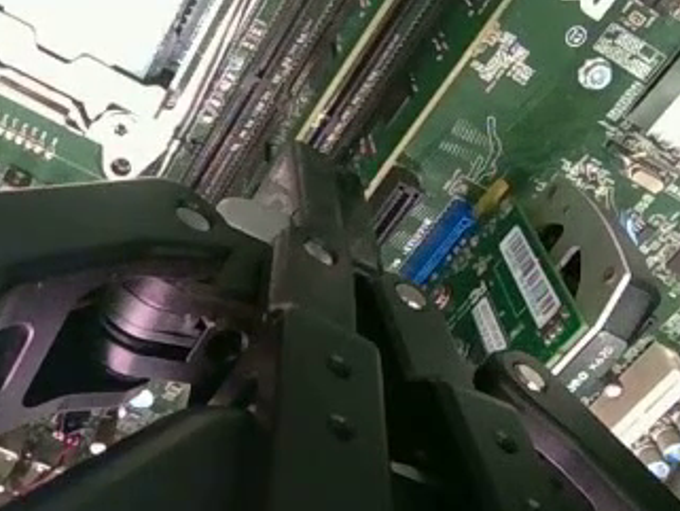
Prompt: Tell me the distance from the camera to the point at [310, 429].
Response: 8.4 centimetres

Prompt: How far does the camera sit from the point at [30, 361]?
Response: 9.8 centimetres

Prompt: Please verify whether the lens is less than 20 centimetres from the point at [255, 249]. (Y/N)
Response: Y

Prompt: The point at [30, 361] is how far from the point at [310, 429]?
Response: 3.7 centimetres

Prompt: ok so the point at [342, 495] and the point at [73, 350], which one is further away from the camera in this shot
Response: The point at [73, 350]

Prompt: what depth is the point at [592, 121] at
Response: 22.5 centimetres

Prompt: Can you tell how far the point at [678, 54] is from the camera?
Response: 21.7 centimetres

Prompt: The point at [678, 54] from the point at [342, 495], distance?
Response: 17.9 centimetres

